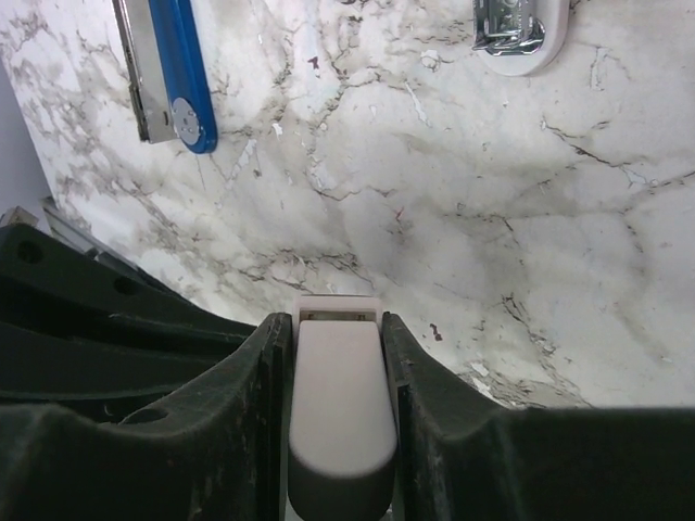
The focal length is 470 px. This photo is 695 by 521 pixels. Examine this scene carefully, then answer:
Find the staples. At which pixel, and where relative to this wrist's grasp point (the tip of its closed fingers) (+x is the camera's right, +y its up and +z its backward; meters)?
(520, 30), offset (0.052, 0.086, 0.015)

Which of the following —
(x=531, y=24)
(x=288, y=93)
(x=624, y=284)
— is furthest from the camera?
(x=288, y=93)

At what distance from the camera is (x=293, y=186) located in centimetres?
25.7

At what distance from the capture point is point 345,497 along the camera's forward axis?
0.085 m

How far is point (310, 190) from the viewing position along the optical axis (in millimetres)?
250

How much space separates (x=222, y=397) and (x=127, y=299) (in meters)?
0.112

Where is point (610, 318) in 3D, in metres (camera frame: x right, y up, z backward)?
(0.093, -0.020, -0.163)

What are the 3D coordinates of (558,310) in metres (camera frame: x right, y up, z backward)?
(0.080, -0.019, -0.176)

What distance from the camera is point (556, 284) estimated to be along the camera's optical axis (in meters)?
0.173

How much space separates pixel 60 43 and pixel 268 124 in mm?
277

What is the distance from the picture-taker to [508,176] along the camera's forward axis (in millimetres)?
169

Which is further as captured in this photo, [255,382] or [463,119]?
[463,119]

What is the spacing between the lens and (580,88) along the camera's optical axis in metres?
0.142

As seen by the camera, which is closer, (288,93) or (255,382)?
(255,382)

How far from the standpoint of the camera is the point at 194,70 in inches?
10.62

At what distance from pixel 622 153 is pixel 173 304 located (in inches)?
6.46

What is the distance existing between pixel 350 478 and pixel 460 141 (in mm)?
132

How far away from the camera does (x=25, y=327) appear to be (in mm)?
164
